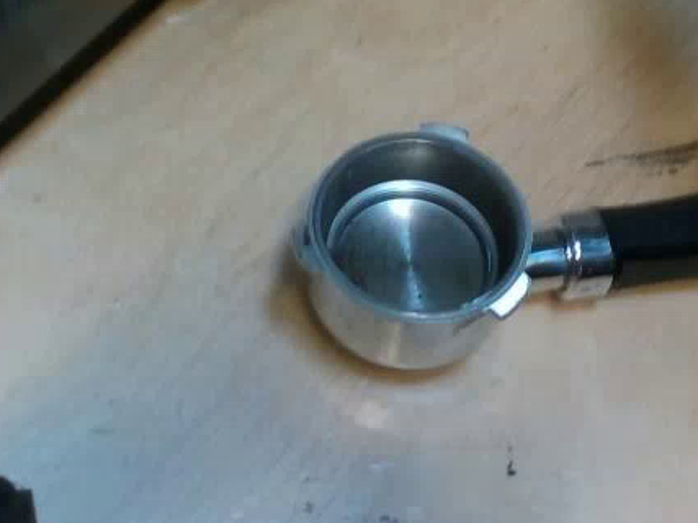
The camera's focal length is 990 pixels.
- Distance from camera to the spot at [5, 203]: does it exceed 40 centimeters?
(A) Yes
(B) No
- B
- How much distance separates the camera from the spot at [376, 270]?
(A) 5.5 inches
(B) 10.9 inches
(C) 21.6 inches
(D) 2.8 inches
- B
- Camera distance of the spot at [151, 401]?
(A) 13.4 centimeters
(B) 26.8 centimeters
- B
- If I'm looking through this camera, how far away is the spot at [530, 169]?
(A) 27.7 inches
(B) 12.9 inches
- B
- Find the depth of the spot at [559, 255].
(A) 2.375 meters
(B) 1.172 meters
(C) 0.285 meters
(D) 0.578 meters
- C
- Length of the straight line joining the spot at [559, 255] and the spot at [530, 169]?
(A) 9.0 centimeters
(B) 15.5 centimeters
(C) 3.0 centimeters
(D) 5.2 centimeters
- D
